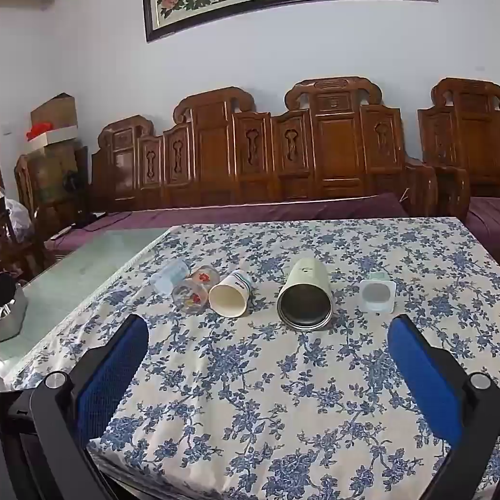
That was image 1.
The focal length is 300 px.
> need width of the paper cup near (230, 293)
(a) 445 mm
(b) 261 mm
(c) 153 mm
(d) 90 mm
(d) 90 mm
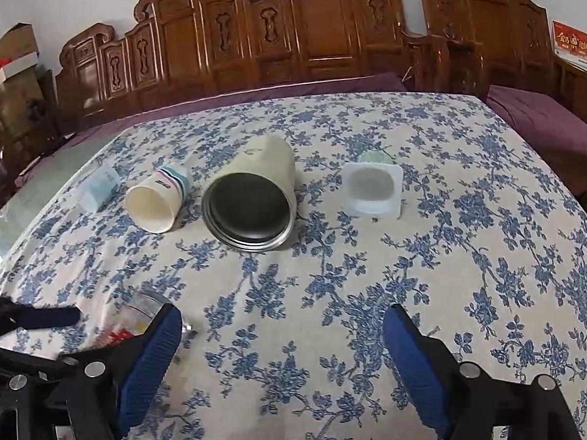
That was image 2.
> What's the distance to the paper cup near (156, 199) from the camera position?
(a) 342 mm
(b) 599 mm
(a) 342 mm
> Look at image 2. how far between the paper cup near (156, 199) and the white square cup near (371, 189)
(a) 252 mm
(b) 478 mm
(a) 252 mm
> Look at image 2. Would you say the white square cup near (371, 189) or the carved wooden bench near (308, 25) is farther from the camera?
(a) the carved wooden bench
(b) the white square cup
(a) the carved wooden bench
